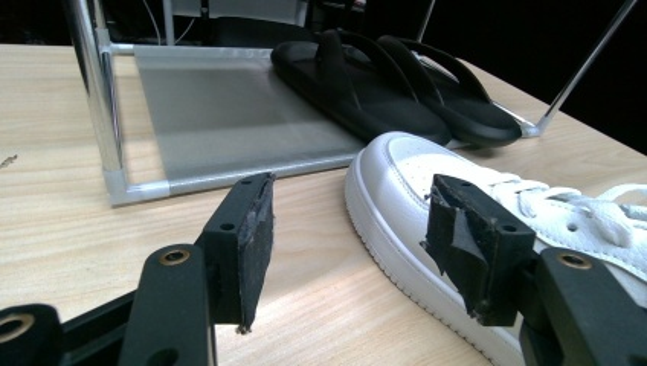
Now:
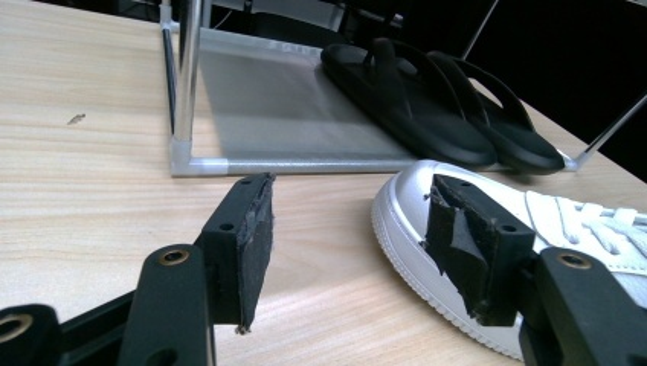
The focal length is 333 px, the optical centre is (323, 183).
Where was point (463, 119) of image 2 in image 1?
[415, 102]
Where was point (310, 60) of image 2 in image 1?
[262, 62]
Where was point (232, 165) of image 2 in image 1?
[173, 186]
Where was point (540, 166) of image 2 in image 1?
[497, 139]
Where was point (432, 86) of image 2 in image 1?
[383, 72]
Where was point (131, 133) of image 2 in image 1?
[69, 167]
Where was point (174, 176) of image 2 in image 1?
[115, 205]
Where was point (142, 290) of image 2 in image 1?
on the gripper
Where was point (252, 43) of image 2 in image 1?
[198, 54]
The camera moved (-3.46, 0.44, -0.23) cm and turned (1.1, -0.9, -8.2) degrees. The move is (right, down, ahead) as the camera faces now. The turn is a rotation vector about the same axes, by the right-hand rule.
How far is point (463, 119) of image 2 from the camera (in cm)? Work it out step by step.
In image 1: (415, 102)
Lens distortion: small
With the camera's turn undone = (415, 102) rotated by (-1.1, 0.9, 8.2) degrees = (430, 123)
Shift in x = 430 - 463 = -33 px
Pixels from centre = 430 - 323 = 107 px
Depth = (focal length * move right - pixels from centre * move ahead) / shift = (333 * (-3.46) - 107 * (-0.23)) / (-33) = (-1152.18 - (-24.61)) / (-33) = -1127.57 / (-33) = 34.2 cm
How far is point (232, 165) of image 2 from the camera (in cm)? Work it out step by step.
In image 1: (173, 186)
Lens distortion: small
With the camera's turn undone = (173, 186) rotated by (-1.1, 0.9, 8.2) degrees = (180, 171)
Shift in x = 180 - 232 = -52 px
Pixels from centre = 180 - 323 = -143 px
Depth = (focal length * move right - pixels from centre * move ahead) / shift = (333 * (-3.46) - (-143) * (-0.23)) / (-52) = (-1152.18 - 32.89) / (-52) = -1185.07 / (-52) = 22.8 cm
